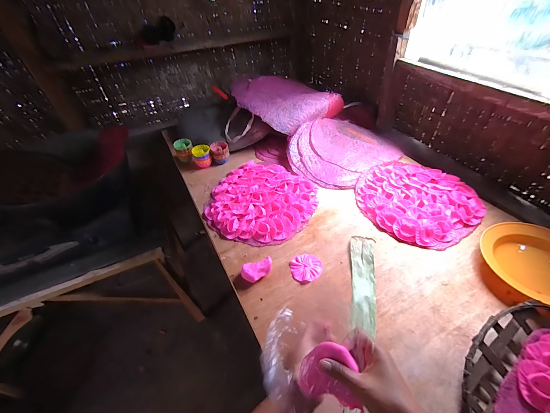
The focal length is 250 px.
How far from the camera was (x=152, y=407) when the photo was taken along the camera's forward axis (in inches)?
47.75

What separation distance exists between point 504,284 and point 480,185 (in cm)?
42.2

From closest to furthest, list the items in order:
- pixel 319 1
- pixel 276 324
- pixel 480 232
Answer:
pixel 276 324 → pixel 480 232 → pixel 319 1

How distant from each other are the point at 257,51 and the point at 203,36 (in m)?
0.30

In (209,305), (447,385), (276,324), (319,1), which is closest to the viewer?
(276,324)

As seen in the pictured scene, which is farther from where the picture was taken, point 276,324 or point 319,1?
point 319,1

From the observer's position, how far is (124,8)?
1134mm

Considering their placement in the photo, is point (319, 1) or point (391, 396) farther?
point (319, 1)

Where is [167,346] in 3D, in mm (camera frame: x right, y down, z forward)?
(-593, 773, 1396)

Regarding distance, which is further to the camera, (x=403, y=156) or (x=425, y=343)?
(x=403, y=156)

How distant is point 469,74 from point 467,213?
0.42 metres

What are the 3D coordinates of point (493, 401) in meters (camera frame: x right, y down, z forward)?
(0.355, 0.316, 0.411)

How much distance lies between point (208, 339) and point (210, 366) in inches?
5.00

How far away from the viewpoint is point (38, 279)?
959mm

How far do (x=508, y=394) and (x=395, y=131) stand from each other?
96.0 cm

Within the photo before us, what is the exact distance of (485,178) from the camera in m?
0.86

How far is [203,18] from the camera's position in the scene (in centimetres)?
125.9

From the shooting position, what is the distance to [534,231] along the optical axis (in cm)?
60.2

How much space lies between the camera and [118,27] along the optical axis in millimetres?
1175

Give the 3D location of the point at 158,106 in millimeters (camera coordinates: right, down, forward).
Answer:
(-634, -547, 1384)

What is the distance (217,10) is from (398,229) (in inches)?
52.91

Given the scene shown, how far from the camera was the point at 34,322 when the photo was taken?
1.51m

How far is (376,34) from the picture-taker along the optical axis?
3.372ft
